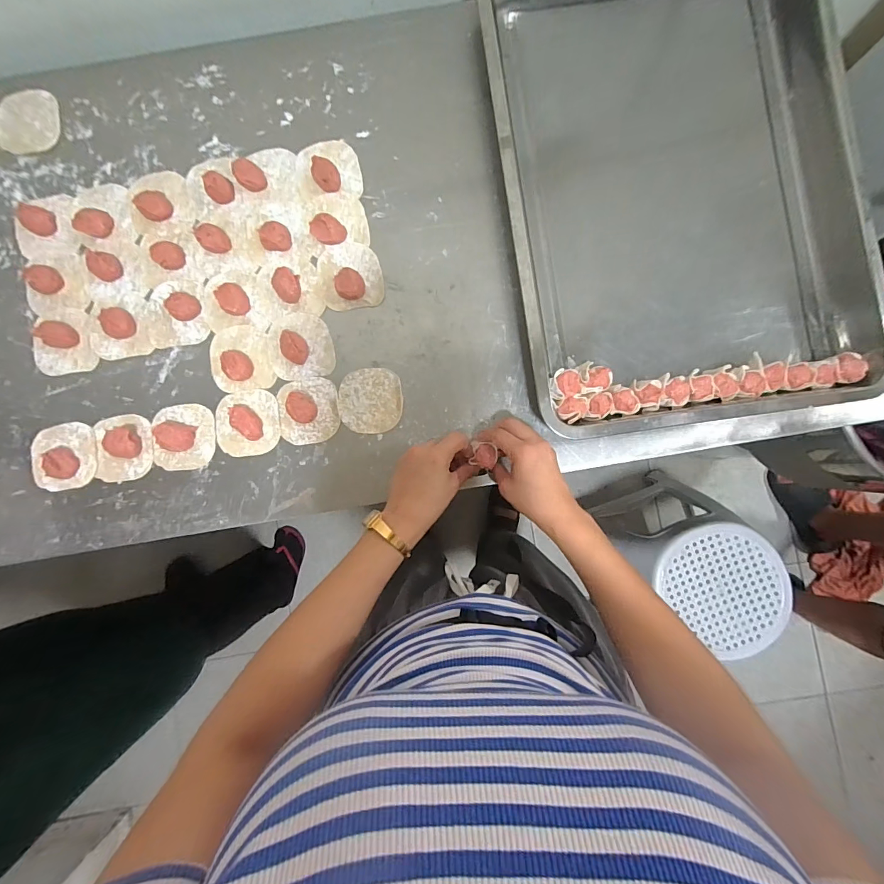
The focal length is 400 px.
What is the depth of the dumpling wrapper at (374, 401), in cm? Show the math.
Edges: (370, 367), (370, 434)
True size ~ 8.1 cm
Size in the image = 434 - 367 = 67 px
Distance from the camera = focal length * true size / size in the image = 400 * 8.1 / 67 = 48.4 cm
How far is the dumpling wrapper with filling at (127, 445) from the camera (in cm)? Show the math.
Edges: (122, 415), (122, 483)
True size ~ 8.1 cm
Size in the image = 483 - 415 = 68 px
Distance from the camera = focal length * true size / size in the image = 400 * 8.1 / 68 = 47.6 cm
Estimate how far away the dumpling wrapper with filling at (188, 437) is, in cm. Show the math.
Edges: (183, 404), (183, 471)
True size ~ 8.0 cm
Size in the image = 471 - 404 = 67 px
Distance from the camera = focal length * true size / size in the image = 400 * 8.0 / 67 = 47.8 cm
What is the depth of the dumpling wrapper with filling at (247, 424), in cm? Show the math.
Edges: (247, 391), (247, 457)
True size ~ 7.8 cm
Size in the image = 457 - 391 = 66 px
Distance from the camera = focal length * true size / size in the image = 400 * 7.8 / 66 = 47.3 cm
